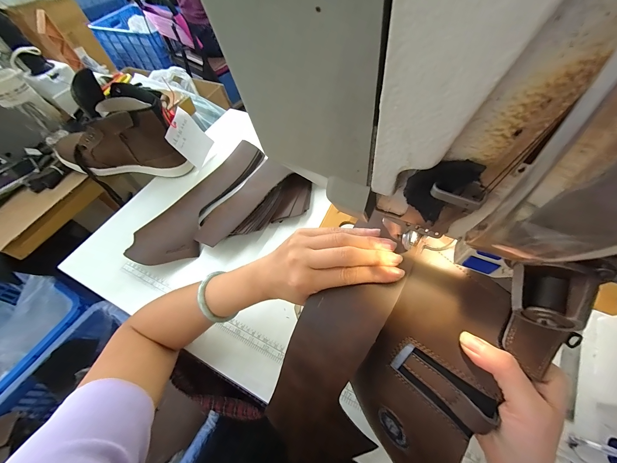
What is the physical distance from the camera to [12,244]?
50.1 cm

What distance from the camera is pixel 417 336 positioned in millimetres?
218

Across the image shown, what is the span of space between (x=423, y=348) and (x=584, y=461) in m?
0.27

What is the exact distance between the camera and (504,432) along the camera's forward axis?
0.18 metres

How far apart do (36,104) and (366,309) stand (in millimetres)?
761

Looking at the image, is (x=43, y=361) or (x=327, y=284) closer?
(x=327, y=284)

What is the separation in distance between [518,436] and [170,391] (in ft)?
1.83

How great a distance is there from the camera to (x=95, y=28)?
152.5 cm

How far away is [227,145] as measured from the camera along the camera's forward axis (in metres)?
0.62

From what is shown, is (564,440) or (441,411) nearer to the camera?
(441,411)

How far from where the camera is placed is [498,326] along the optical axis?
20.1cm

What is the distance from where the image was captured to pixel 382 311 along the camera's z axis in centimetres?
21.3

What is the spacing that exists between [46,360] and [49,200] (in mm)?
341

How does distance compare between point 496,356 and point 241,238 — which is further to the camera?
point 241,238

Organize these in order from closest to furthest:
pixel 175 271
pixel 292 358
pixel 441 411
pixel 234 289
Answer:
pixel 441 411, pixel 292 358, pixel 234 289, pixel 175 271

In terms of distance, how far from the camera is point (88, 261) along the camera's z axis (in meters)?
0.53

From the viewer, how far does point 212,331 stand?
391 millimetres

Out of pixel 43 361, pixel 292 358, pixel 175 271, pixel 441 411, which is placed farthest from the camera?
pixel 43 361

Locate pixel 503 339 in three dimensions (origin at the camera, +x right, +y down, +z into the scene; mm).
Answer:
(144, 80, 193)

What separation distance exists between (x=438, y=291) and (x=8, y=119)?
864 mm

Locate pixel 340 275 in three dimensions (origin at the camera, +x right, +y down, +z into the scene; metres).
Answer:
(0.027, 0.037, 0.218)

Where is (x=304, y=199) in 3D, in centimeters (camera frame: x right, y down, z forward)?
(-0.8, -6.0, 49.9)

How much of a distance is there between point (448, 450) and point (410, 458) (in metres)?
0.04
